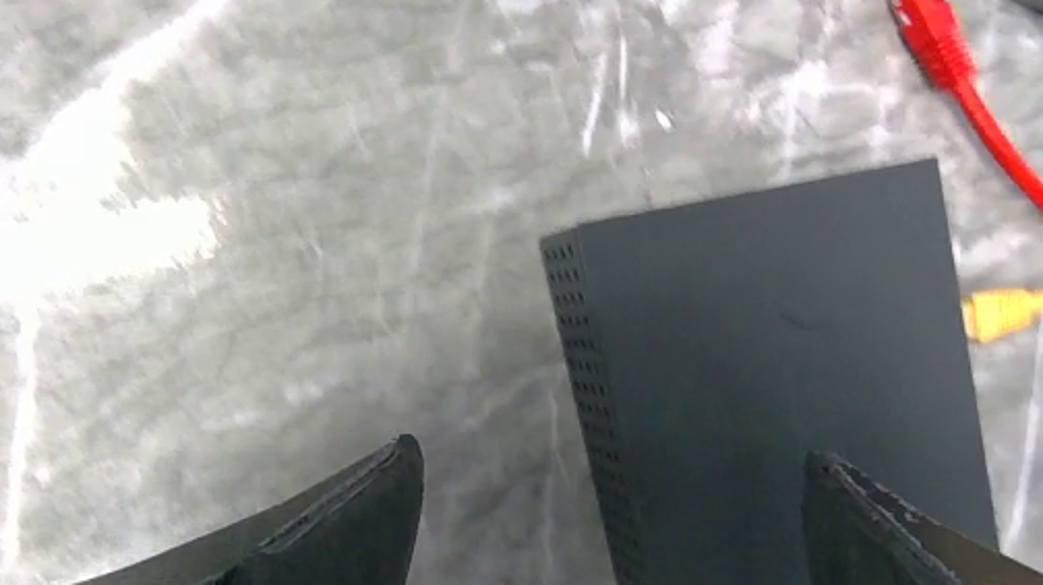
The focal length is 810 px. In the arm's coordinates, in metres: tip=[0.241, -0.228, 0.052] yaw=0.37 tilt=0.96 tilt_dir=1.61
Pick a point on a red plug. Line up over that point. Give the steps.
Red plug: pixel (924, 15)
Spot straight below the gripper: (540, 446)
Offset right in the picture ≈ 0.101 m
Offset up in the picture ≈ 0.115 m
Picture right, in the arm's axes = (cos(yaw), sin(yaw)) = (cos(0.37), sin(0.37)) = (0.932, 0.362)
Picture up, in the arm's axes = (-sin(yaw), cos(yaw)) = (-0.362, 0.932)
Move = offset right × picture right + offset up × picture up = 0.101 × (0.932, 0.362) + 0.115 × (-0.362, 0.932) = (0.053, 0.144) m
Goal = tip + move = (0.241, -0.228) + (0.053, 0.144) = (0.294, -0.084) m
Length of the move = √(0.053² + 0.144²) = 0.153 m
Lined up already (within 0.02 m)? 0.153 ≥ 0.02, so no
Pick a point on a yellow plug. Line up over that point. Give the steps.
Yellow plug: pixel (992, 313)
Spot straight below the gripper: (540, 446)
Offset right in the picture ≈ 0.123 m
Offset up in the picture ≈ 0.035 m
Picture right, in the arm's axes = (cos(yaw), sin(yaw)) = (cos(0.37), sin(0.37)) = (0.932, 0.362)
Picture up, in the arm's axes = (-sin(yaw), cos(yaw)) = (-0.362, 0.932)
Move = offset right × picture right + offset up × picture up = 0.123 × (0.932, 0.362) + 0.035 × (-0.362, 0.932) = (0.102, 0.077) m
Goal = tip + move = (0.241, -0.228) + (0.102, 0.077) = (0.343, -0.151) m
Length of the move = √(0.102² + 0.077²) = 0.128 m
Lined up already (within 0.02 m)? 0.128 ≥ 0.02, so no
